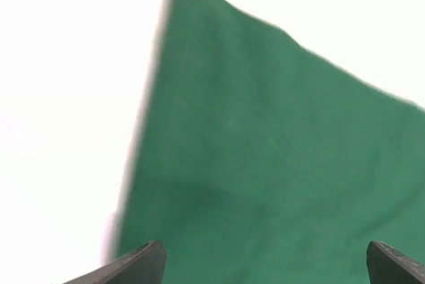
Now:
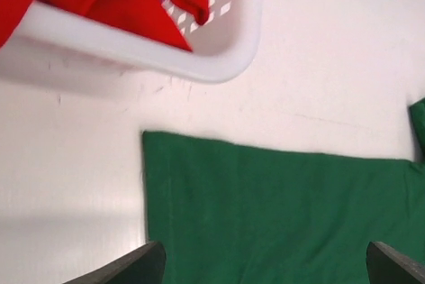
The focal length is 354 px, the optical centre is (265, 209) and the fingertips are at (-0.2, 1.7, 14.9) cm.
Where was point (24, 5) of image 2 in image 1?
out of view
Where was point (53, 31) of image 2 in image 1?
out of view
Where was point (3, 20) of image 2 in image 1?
out of view
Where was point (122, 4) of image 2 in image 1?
out of view
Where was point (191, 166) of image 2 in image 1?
[228, 48]
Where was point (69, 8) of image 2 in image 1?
out of view
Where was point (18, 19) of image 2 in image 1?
out of view
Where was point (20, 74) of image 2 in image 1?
out of view
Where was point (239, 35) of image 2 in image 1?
out of view
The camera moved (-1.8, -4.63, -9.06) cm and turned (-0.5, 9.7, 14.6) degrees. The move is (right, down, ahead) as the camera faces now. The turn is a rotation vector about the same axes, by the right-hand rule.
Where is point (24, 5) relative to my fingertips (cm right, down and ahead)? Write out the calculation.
Match in image 1: out of view, so can't triangulate
Estimated depth ≈ 13.0 cm
Right of the camera = (x - centre x) · depth / focal length = (24 - 265) · 13.0 / 354 = -8.9 cm
Down from the camera = (y - centre y) · depth / focal length = (5 - 209) · 13.0 / 354 = -7.5 cm
Offset = (right, down, depth) - fingertips = (-8.9, -7.5, 13.0) - (-0.2, 1.7, 14.9) = (-8.7, -9.2, -1.9) cm
Between the fingers? no
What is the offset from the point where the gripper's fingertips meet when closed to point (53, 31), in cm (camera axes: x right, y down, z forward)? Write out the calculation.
Match in image 1: out of view, so can't triangulate
Estimated depth ≈ 13.7 cm
Right of the camera = (x - centre x) · depth / focal length = (53 - 265) · 13.7 / 354 = -8.2 cm
Down from the camera = (y - centre y) · depth / focal length = (31 - 209) · 13.7 / 354 = -6.9 cm
Offset = (right, down, depth) - fingertips = (-8.2, -6.9, 13.7) - (-0.2, 1.7, 14.9) = (-8.0, -8.6, -1.2) cm
Between the fingers? no
